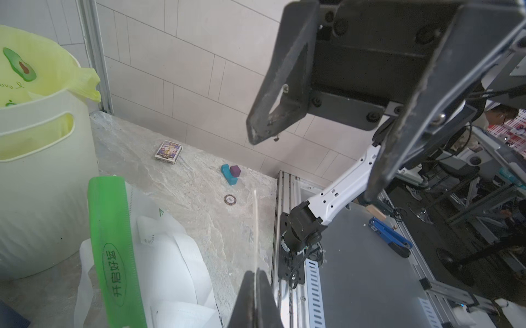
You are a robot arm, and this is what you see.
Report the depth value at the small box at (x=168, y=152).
24.1 inches
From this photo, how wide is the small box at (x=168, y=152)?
2.8 inches
